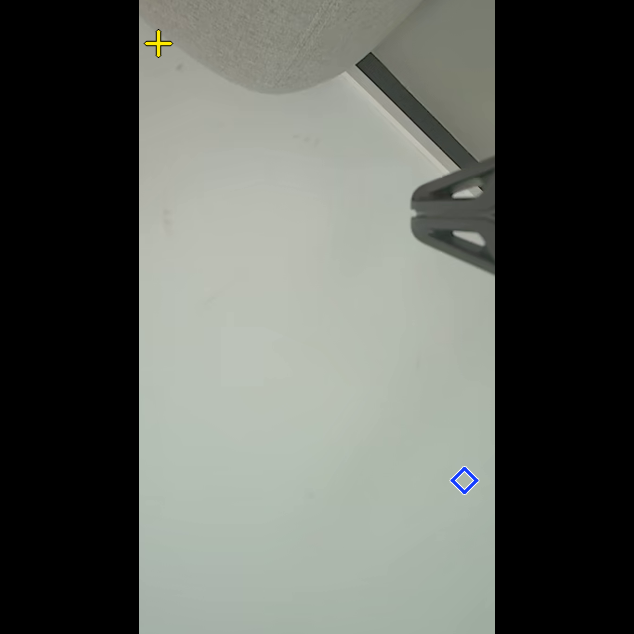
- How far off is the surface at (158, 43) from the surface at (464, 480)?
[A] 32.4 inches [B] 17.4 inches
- A
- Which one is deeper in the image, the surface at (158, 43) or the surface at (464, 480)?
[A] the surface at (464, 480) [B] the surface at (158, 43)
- A
